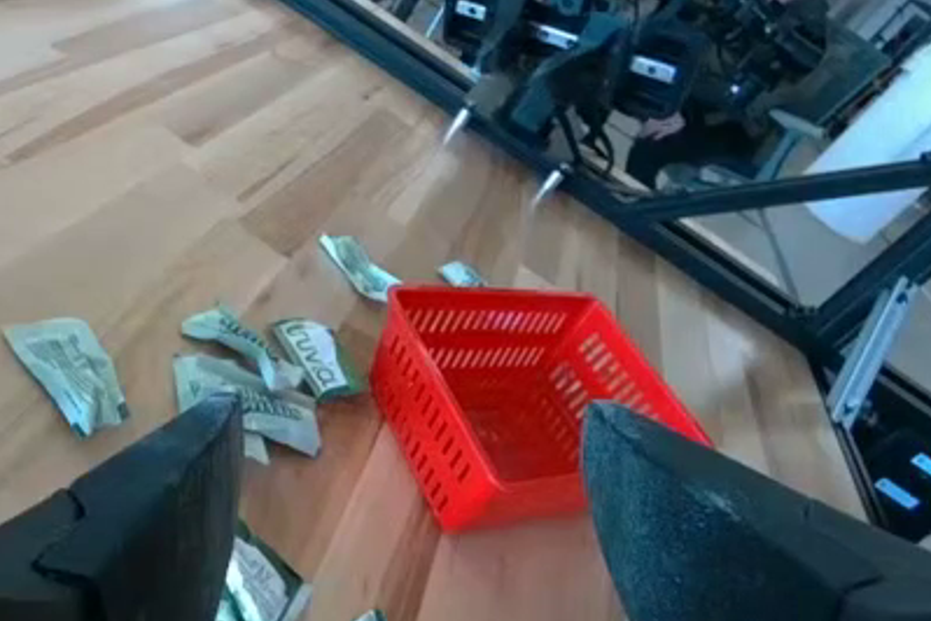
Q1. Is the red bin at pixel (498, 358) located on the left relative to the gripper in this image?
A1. No.

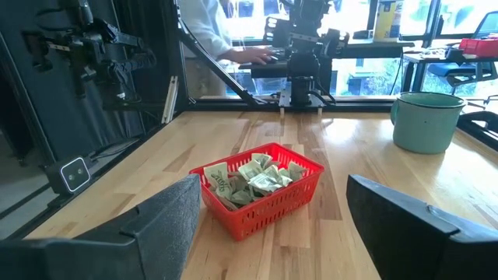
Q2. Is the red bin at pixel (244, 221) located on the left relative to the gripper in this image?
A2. Yes.

